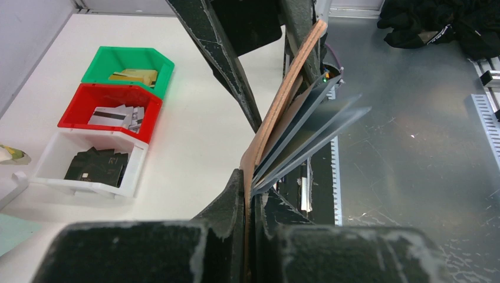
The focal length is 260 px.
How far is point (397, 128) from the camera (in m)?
0.586
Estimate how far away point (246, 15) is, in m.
0.171
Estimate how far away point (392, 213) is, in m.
0.495
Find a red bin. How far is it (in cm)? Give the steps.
Pixel: (94, 95)
Opposite edges: (71, 101), (157, 117)
Apparent span = √((157 - 71)² + (117 - 101)²) = 87 px
Actual span ≈ 18.4 cm
Distance = focal length · actual span / apparent span = 260 · 18.4 / 87 = 55.0 cm
